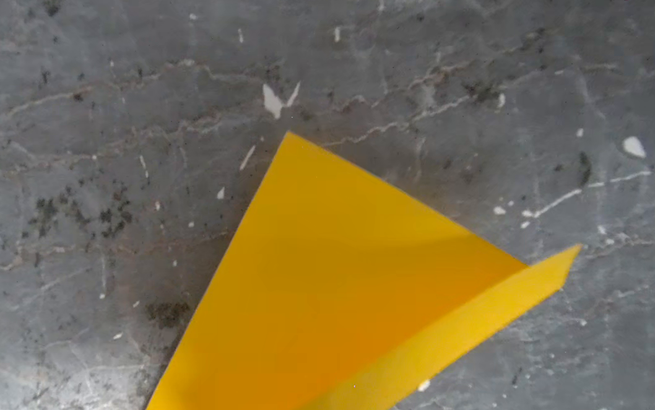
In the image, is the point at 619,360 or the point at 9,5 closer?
the point at 9,5

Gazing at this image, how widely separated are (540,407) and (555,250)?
56mm

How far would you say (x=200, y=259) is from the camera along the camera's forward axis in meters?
0.125

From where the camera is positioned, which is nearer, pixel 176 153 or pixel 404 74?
pixel 176 153

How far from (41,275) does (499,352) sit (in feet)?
0.523

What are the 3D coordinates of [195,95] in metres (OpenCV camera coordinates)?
(-0.040, -0.030, 0.123)

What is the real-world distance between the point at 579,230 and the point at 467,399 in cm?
6.7

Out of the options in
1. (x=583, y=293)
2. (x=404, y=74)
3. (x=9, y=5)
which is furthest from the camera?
(x=583, y=293)

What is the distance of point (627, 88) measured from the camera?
176 millimetres

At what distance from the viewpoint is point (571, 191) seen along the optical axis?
171mm

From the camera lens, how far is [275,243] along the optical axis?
0.127 m

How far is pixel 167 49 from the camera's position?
0.393ft

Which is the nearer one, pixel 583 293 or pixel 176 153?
pixel 176 153

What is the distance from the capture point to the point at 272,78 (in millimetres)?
132

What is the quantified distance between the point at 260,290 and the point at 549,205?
4.12 inches

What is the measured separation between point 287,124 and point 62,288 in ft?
0.276

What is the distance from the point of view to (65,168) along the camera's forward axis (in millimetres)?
110

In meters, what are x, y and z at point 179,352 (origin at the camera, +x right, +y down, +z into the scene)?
(-0.047, 0.045, 0.123)

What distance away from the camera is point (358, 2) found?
0.140m

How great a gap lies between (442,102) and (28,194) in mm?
131

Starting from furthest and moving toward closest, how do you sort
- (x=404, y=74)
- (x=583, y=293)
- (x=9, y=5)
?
(x=583, y=293) → (x=404, y=74) → (x=9, y=5)

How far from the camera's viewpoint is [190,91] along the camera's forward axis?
0.123m

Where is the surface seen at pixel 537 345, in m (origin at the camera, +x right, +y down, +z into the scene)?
(0.072, 0.049, 0.172)
